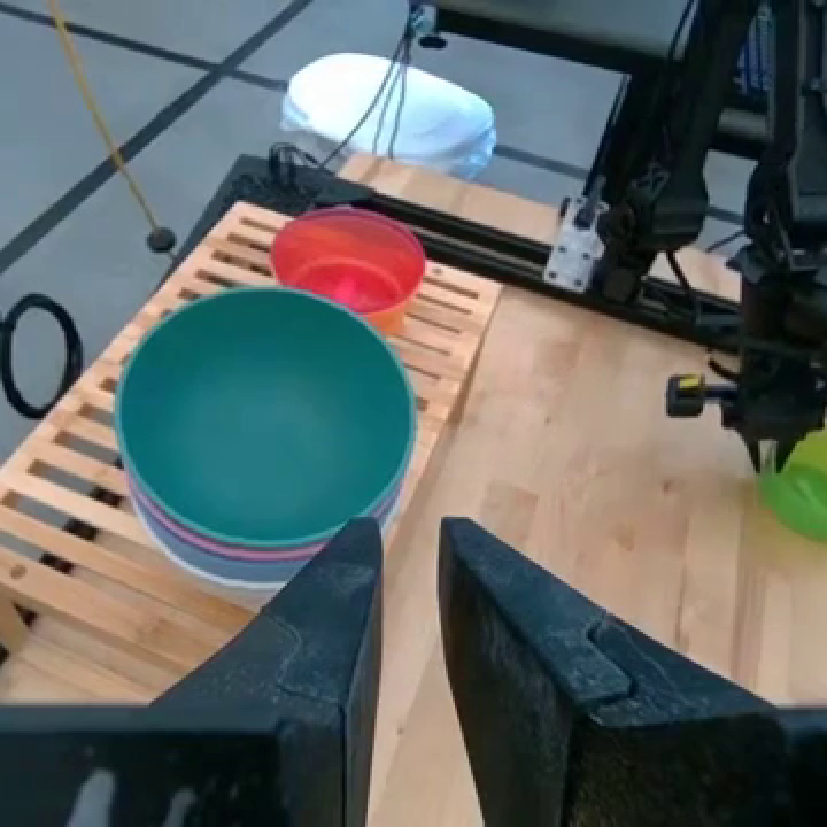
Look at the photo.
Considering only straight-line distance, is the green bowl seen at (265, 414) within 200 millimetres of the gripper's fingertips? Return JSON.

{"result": false}

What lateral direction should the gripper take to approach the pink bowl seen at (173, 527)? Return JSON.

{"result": "left"}

